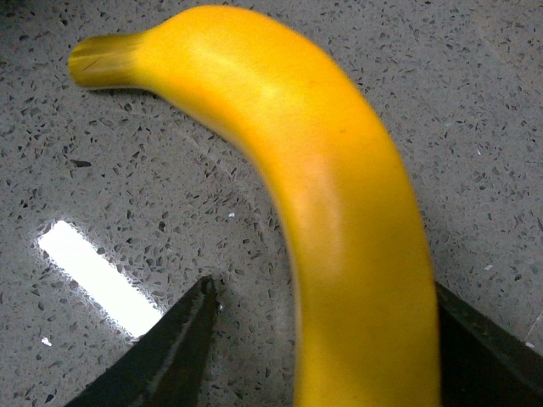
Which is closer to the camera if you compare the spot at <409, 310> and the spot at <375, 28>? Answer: Pretty sure it's the spot at <409, 310>.
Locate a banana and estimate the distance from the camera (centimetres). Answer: <339, 195>, 8.0 cm
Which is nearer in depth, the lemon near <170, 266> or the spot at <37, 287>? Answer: I can't spot any lemon.
